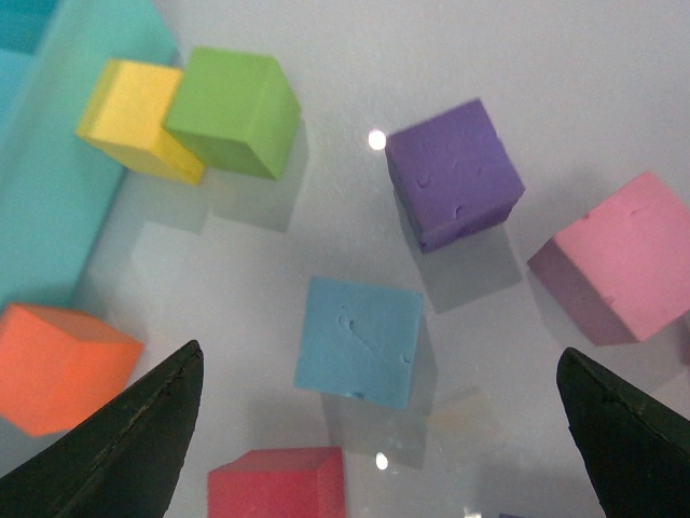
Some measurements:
Question: Which object, the surface at [464, 269] or the surface at [442, 40], has more distance to the camera?
Answer: the surface at [442, 40]

Question: Looking at this photo, what's the depth of the surface at [12, 166] in meters?
Answer: ~0.255 meters

Question: If I'm looking through this camera, how far away is the surface at [656, 354] in meters?
Answer: ~0.260 meters

Question: Please determine whether the surface at [408, 344] is closer to the camera than the surface at [335, 248].
Answer: yes

Question: How far away from the viewer does the surface at [521, 210] sit in meters?
Answer: ~0.296 meters

